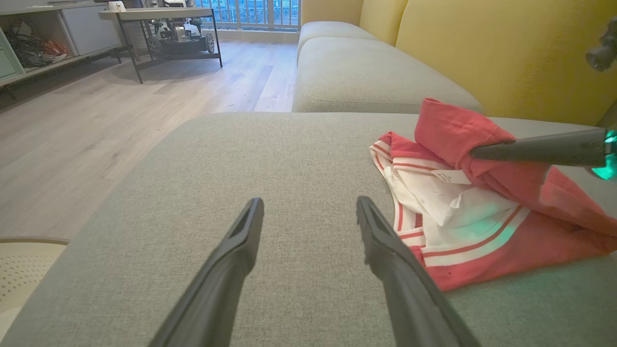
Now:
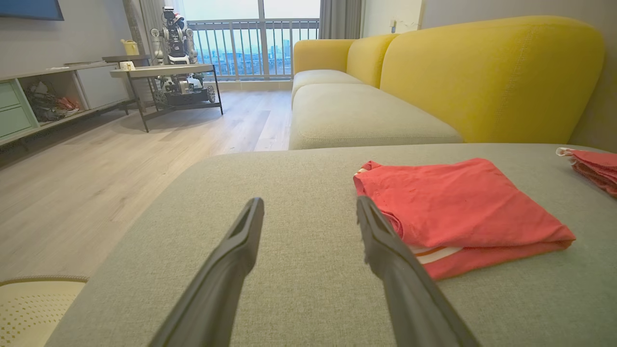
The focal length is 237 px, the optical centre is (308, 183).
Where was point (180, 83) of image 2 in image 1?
[176, 29]
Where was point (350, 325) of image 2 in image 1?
[357, 335]
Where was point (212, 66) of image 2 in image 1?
[210, 11]
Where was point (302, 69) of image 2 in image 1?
[310, 20]
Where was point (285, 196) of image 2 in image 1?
[286, 169]
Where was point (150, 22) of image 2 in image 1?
out of view
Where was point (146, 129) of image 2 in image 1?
[140, 80]
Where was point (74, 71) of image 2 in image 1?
[59, 11]
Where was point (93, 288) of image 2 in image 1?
[60, 269]
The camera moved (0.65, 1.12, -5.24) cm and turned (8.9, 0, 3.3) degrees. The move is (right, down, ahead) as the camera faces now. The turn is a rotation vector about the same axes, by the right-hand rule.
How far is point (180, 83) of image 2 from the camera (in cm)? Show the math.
In image 1: (176, 29)
Lens distortion: small
Corrected for the turn = (176, 29) rotated by (-8.9, 0, -3.3) degrees = (179, 84)
Disparity in x = 179 - 180 = -1 px, too small to triangulate
Depth ≈ 265.7 cm
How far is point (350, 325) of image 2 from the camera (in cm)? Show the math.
In image 1: (357, 335)
Lens distortion: small
Corrected for the turn = (357, 335) rotated by (-8.9, 0, -3.3) degrees = (374, 390)
Disparity in y = 390 - 325 = 65 px
Pixels from centre = 390 - 183 = 207 px
Depth = (focal length · move down - pixels from centre · move ahead) / disparity = (237 · 1.12 - 207 · (-5.24)) / 65 = (265.44 - (-1084.68)) / 65 = 1350.12 / 65 = 20.8 cm
